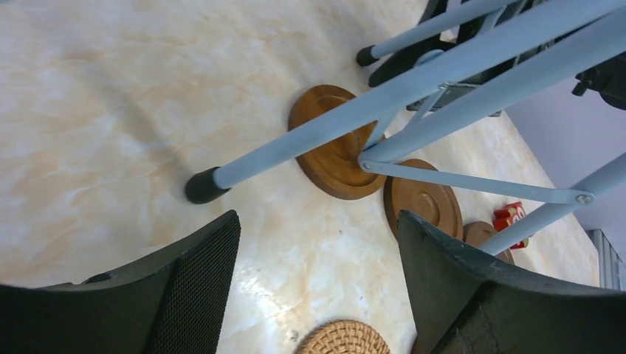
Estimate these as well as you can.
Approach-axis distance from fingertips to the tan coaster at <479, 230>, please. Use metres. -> approx. 0.111 m
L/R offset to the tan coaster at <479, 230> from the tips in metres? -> right 0.189 m
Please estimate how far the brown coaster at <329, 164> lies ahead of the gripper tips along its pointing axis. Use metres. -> approx. 0.101 m
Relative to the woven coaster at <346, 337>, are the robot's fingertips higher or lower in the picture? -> higher
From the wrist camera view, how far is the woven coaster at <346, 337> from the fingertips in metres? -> approx. 0.127 m
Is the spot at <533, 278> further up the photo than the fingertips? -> no
